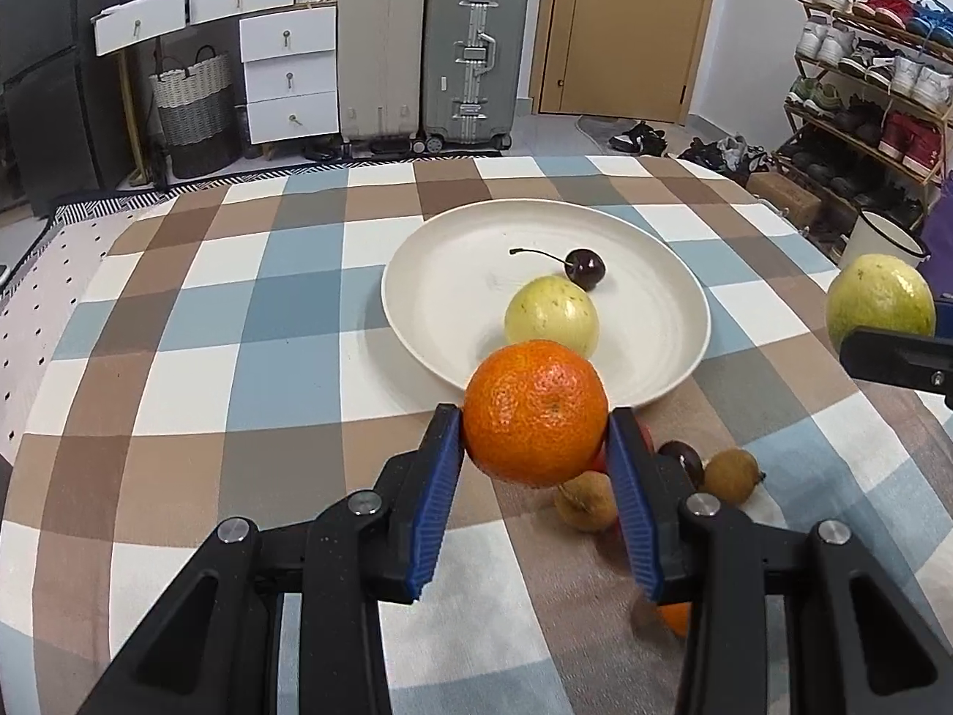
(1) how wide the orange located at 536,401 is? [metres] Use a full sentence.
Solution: In reality, the orange located at 536,401 is 0.04 metres wide.
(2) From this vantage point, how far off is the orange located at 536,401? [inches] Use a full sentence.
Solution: From the lens, the orange located at 536,401 is about 4 inches away.
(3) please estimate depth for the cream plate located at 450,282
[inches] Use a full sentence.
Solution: The estimated depth of the cream plate located at 450,282 from the camera is 11 inches.
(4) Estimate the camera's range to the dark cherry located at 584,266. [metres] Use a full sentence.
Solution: In camera coordinates, the dark cherry located at 584,266 has a depth of 0.29 metres.
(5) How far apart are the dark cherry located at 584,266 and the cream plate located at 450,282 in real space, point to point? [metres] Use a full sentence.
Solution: Between the dark cherry located at 584,266 and the cream plate located at 450,282, the distance is 0.09 metres.
